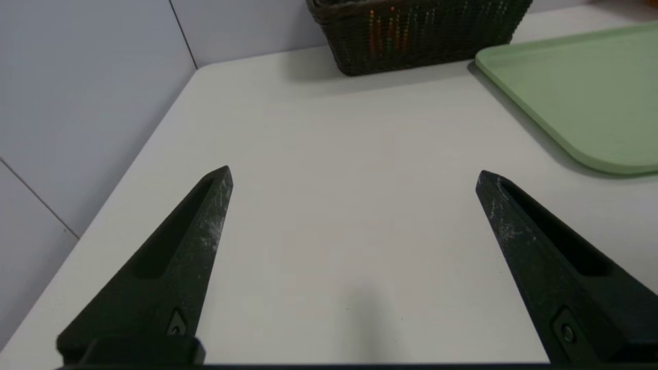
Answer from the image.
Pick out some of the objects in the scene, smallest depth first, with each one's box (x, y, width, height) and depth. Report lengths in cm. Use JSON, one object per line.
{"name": "green tray", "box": [476, 22, 182, 152], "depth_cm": 33.6}
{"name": "dark brown wicker basket", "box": [306, 0, 226, 76], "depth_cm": 40.9}

